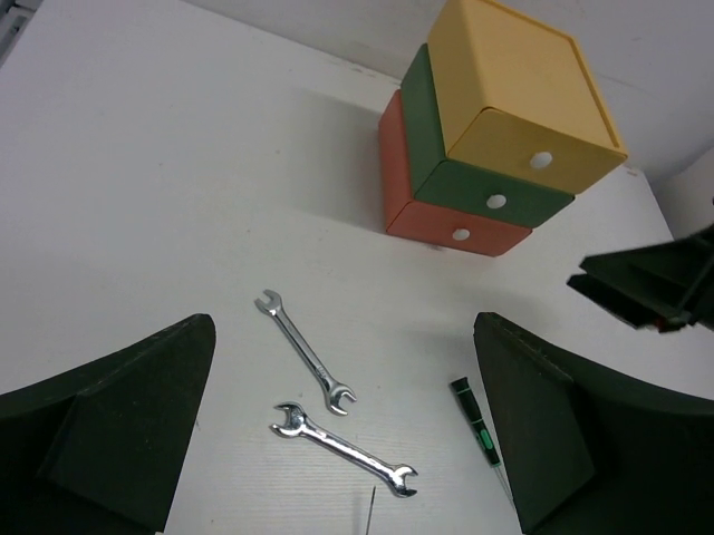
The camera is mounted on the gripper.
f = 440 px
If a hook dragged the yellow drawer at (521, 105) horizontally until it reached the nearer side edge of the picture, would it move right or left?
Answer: right
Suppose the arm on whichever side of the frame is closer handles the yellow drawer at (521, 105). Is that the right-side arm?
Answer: yes
